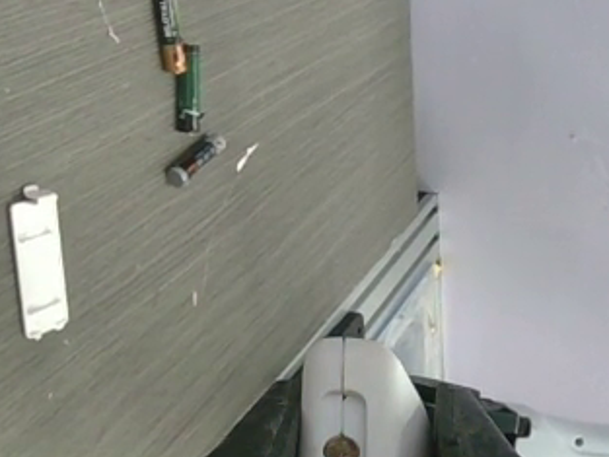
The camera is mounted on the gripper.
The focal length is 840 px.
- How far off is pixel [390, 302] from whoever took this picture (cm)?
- 73.0 centimeters
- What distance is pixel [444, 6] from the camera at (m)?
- 0.731 meters
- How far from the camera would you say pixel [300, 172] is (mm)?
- 559 millimeters
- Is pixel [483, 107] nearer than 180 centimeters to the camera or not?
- Yes
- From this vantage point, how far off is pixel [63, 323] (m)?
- 0.368 meters
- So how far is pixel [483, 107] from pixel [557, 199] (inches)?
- 4.3 inches
